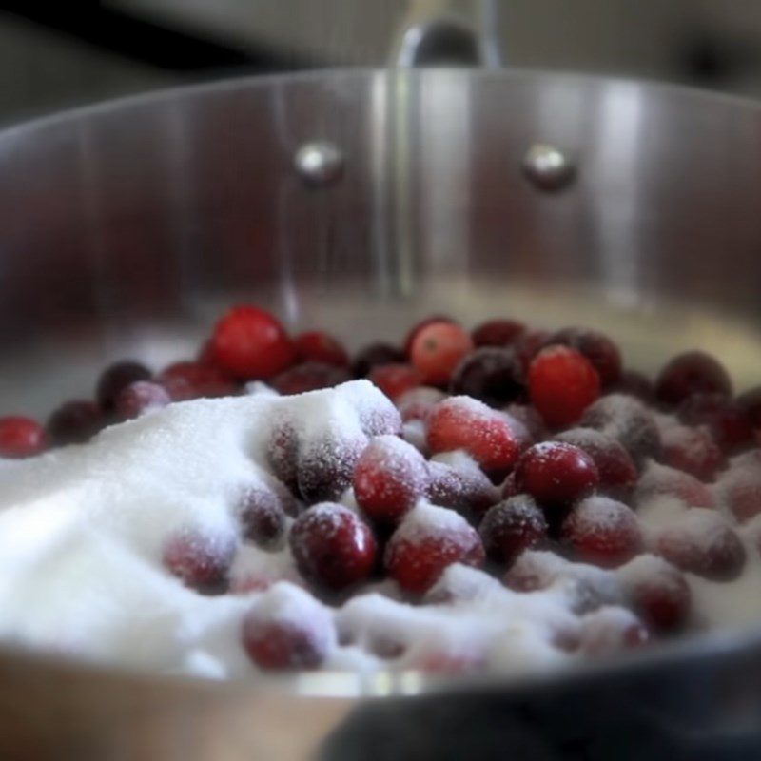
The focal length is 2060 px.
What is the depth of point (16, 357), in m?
0.43
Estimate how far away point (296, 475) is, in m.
0.36
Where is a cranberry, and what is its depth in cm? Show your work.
Location: (430, 547)
Endpoints: (386, 569), (470, 526)
Size in the image = sqrt((470 - 386)^2 + (569 - 526)^2) = 94 px
Physical size: about 1.5 cm
Distance from the camera = focal length * physical size / size in the image = 2060 * 1.5 / 94 = 32.9 cm
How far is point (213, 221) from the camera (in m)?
0.45
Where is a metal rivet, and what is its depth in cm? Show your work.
Location: (548, 167)
Endpoints: (526, 154), (571, 180)
Size in the image = sqrt((571 - 526)^2 + (180 - 154)^2) = 52 px
Physical size: about 1.1 cm
Distance from the camera = focal length * physical size / size in the image = 2060 * 1.1 / 52 = 43.6 cm
